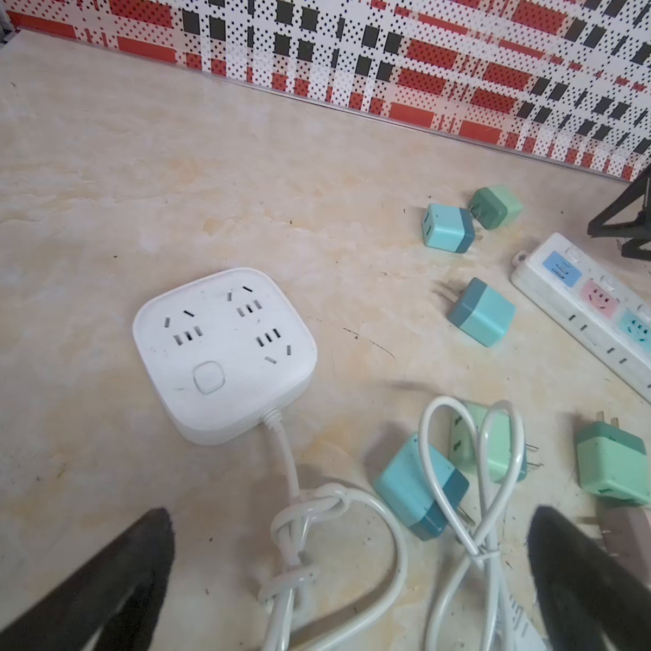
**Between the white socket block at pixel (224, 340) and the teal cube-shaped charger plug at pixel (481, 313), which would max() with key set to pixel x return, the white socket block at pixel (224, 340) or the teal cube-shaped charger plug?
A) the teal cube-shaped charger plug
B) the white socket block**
A

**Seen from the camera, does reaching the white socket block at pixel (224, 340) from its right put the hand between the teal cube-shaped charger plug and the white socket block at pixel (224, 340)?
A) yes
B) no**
A

